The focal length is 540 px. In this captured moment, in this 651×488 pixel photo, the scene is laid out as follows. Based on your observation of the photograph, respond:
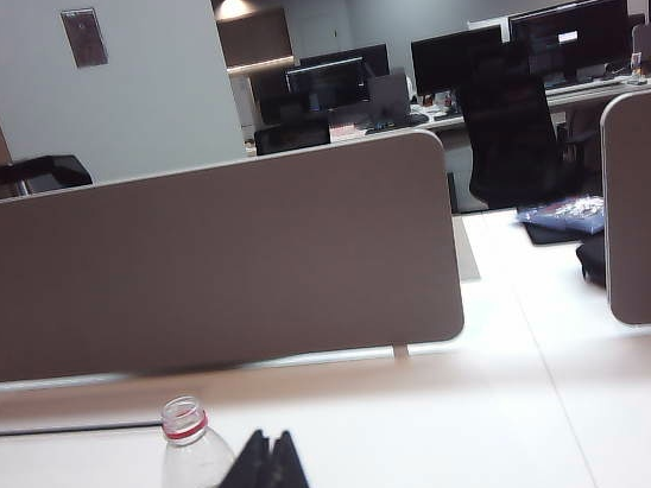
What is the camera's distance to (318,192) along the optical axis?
2.502 feet

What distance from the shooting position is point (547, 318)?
0.867 m

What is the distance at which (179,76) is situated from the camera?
2397 mm

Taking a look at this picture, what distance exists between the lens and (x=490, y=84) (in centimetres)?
276.1

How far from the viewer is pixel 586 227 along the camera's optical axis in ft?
3.660

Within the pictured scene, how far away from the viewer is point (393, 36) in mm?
5369

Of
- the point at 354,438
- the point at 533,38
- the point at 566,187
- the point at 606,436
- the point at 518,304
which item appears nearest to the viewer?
the point at 606,436

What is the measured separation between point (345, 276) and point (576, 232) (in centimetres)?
62.2

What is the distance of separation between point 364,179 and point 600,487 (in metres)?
0.448

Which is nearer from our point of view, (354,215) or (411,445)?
(411,445)

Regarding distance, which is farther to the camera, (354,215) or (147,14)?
(147,14)

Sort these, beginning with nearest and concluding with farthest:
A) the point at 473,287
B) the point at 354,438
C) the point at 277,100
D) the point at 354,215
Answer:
the point at 354,438
the point at 354,215
the point at 473,287
the point at 277,100

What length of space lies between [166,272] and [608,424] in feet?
2.085

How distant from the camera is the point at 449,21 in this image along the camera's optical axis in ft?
17.267

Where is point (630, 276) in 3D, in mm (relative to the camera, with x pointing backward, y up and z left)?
(-734, -43, -412)

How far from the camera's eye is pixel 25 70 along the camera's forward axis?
2.132 metres

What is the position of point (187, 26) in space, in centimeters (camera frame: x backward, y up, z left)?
(-236.4, 94.7, 60.3)

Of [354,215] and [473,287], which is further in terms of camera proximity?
[473,287]

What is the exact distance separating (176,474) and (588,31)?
13.182 feet

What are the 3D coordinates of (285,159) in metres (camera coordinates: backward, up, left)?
(-0.755, 0.118, 0.056)

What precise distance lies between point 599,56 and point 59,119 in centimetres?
332.6

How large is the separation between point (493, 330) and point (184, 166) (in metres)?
1.938

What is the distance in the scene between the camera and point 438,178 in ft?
2.393
